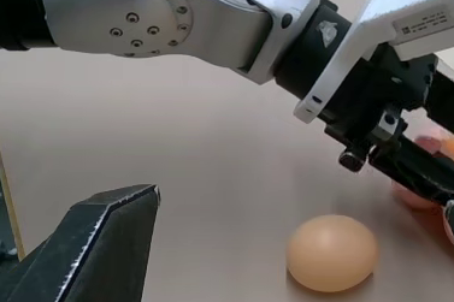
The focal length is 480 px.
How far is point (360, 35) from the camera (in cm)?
20.8
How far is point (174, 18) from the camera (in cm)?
22.6
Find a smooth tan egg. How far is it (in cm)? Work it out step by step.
Position in the image: (331, 249)
Opposite edges: (287, 253), (377, 253)
Size in the image = 377 - 287 = 90 px
Physical size ≈ 4.5 cm
Distance from the camera = focal length × physical size / size in the image = 480 × 4.5 / 90 = 24.0 cm
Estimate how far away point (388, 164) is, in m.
0.267
